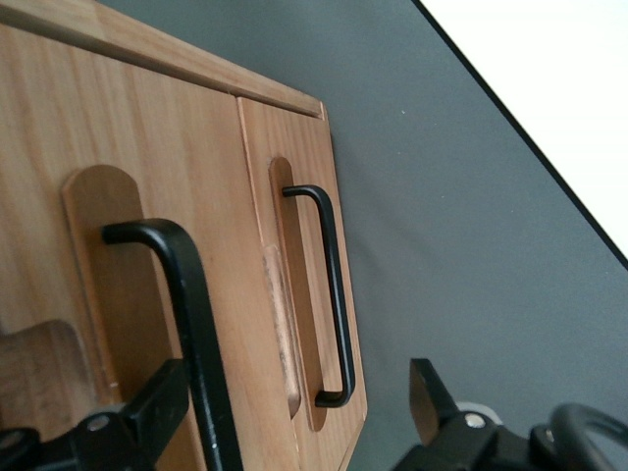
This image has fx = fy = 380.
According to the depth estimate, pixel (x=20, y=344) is 111 mm from the camera.
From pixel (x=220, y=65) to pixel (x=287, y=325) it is 171 mm.
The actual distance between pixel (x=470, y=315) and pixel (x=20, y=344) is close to 354 mm.
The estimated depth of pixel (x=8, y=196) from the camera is 109 mm.
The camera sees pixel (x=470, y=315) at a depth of 369 mm.
